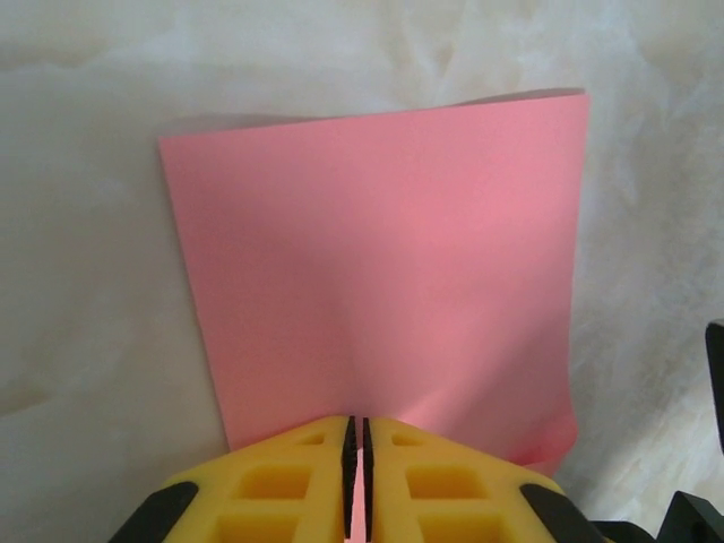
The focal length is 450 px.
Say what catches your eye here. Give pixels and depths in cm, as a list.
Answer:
- sheet [373, 260]: 8.7 cm

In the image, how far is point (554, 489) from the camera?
63 millimetres

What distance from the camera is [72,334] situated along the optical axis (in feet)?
0.207

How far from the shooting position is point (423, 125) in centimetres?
8.6

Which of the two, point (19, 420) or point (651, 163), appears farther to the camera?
point (651, 163)

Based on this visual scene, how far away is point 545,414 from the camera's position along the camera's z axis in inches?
5.26

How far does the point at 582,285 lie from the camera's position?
0.418 ft

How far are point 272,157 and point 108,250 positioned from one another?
0.092 feet

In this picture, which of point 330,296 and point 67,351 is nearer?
point 67,351

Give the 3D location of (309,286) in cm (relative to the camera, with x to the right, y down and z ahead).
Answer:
(-0.8, 0.2, 8.1)

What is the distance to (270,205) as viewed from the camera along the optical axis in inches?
2.90

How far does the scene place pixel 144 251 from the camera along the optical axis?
0.065 metres

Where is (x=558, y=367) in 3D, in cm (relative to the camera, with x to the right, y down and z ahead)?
(6.0, 2.7, 13.1)

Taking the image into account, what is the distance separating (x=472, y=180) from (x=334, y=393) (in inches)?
2.10

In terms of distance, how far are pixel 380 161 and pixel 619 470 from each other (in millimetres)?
166

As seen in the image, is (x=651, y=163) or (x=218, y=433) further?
(x=651, y=163)

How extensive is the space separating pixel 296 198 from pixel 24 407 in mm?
51

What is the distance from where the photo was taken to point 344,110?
0.251ft
